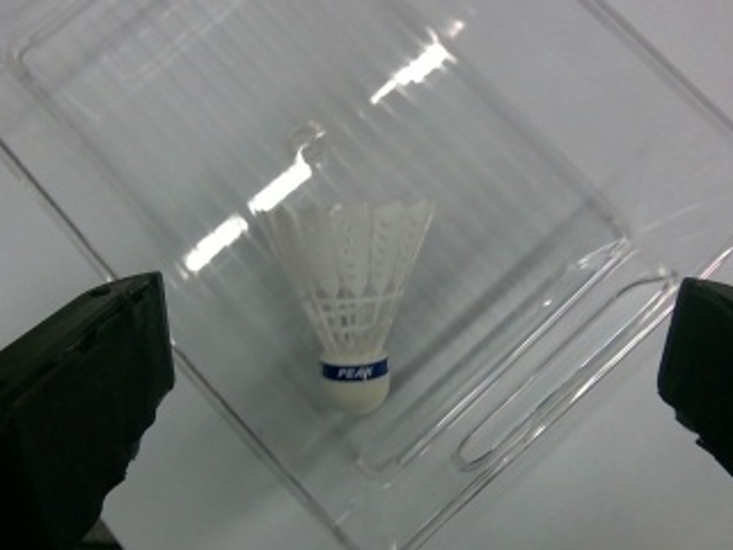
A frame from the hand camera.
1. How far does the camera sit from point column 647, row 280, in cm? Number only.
20.9
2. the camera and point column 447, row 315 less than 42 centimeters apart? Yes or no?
Yes.
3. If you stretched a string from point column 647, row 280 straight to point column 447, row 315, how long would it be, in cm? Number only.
8.6
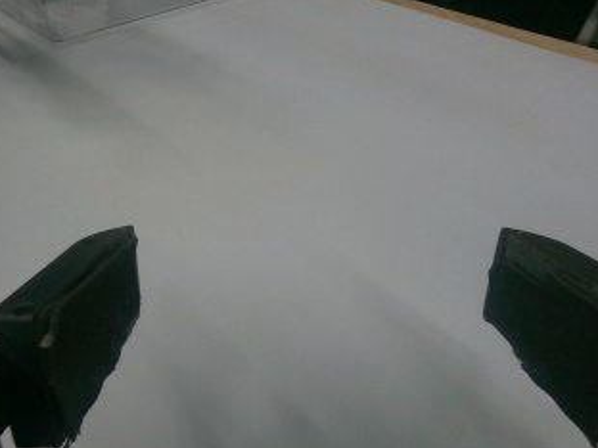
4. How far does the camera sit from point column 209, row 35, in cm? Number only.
36.4
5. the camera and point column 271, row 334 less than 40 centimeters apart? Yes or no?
Yes.
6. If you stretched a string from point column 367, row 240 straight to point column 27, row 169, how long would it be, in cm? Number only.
18.8
